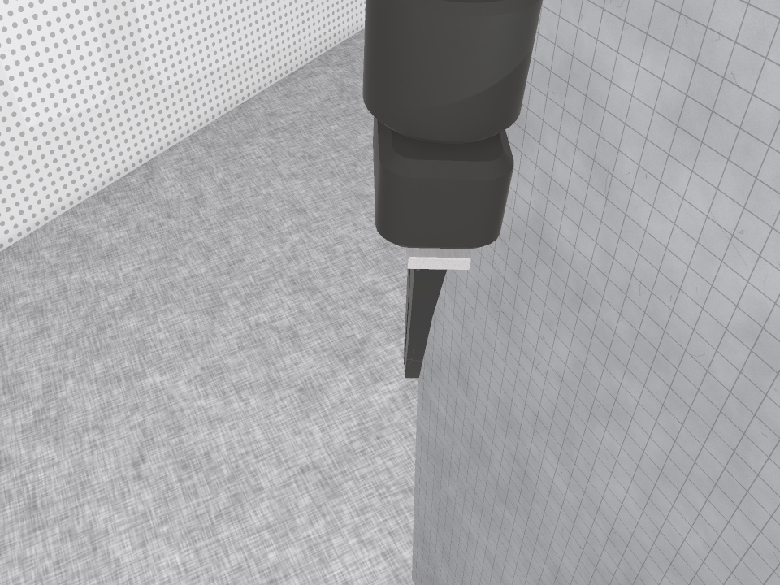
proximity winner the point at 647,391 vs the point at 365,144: The point at 647,391
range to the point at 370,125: 2.55 m
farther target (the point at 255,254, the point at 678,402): The point at 255,254
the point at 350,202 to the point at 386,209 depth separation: 1.97 m
